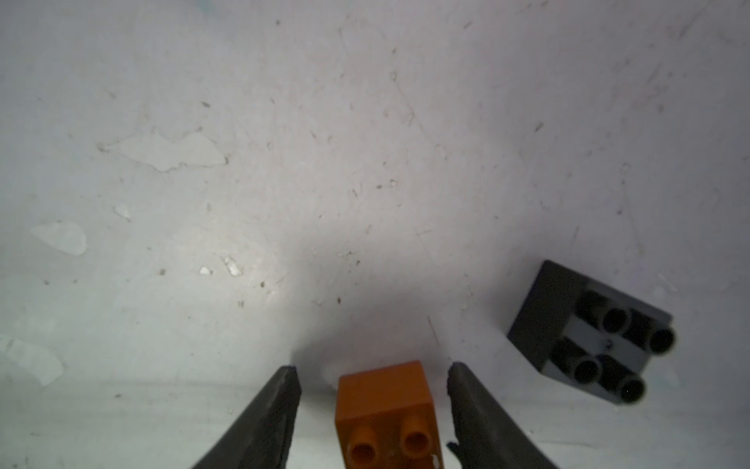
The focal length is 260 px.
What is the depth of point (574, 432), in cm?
10.8
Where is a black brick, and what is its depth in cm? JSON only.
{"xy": [584, 333], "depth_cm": 7.9}
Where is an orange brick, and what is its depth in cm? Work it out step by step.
Location: (385, 405)
Endpoints: (336, 430), (434, 413)
Size in pixels = √((434 − 336)² + (430 − 413)²) = 99 px
True size ≈ 3.1 cm
Depth = focal length × true size ÷ size in pixels = 260 × 3.1 ÷ 99 = 8.1 cm
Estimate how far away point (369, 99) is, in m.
0.085
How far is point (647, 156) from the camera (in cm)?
9.1
